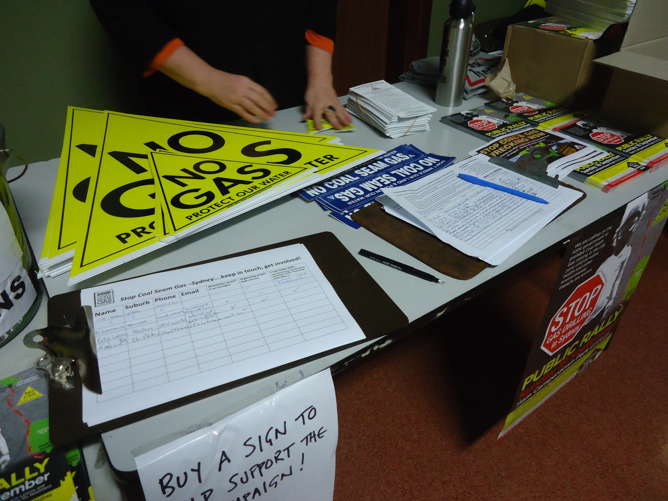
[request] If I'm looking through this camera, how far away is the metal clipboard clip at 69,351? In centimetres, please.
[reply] approx. 50.5 centimetres
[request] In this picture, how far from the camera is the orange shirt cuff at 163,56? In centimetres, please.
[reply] approx. 84.6 centimetres
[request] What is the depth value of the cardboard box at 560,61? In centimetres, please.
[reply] approx. 99.4 centimetres
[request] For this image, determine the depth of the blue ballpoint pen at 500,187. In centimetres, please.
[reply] approx. 75.1 centimetres
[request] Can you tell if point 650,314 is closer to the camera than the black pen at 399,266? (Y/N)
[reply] N
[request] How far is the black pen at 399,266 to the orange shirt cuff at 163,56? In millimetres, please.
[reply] approx. 531 millimetres
